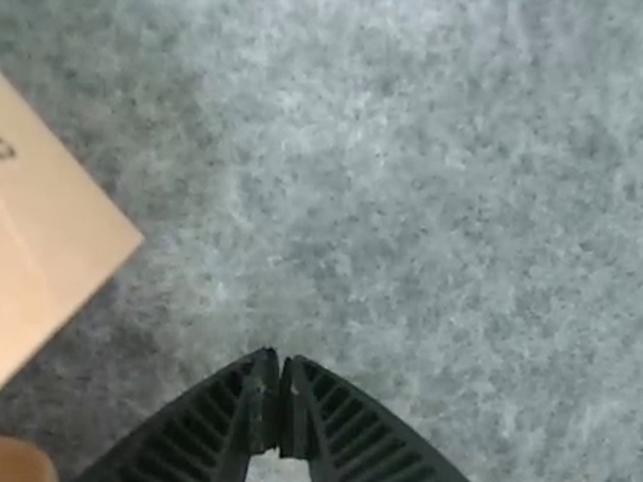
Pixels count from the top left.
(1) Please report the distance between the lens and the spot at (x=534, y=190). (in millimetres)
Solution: 128
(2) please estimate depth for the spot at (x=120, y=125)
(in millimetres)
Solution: 122
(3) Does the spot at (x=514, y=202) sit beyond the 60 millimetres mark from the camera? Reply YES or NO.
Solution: YES.
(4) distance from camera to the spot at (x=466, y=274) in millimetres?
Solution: 127
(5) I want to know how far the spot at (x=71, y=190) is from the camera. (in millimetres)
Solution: 86
